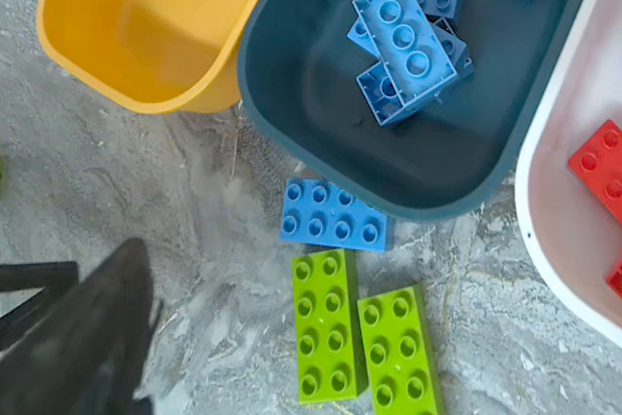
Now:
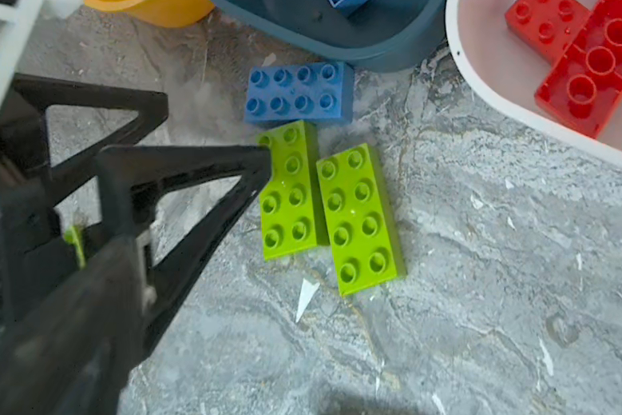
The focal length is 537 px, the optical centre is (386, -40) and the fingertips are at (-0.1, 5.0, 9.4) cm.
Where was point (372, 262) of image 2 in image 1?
out of view
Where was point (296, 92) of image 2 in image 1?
[337, 215]
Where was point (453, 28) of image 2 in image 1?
[523, 203]
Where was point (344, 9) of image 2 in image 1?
[389, 125]
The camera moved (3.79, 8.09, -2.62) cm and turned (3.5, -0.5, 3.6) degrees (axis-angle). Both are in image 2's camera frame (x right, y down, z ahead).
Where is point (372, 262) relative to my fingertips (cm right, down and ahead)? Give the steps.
Same point in image 1: out of view, so can't triangulate
Estimated depth ≈ 26.8 cm
Right of the camera ≈ -0.7 cm
Down from the camera ≈ 14.1 cm
Offset = (right, down, depth) - fingertips = (-0.7, 14.1, 26.8) - (-0.1, 5.0, 9.4) = (-0.6, 9.1, 17.4) cm
Between the fingers? no
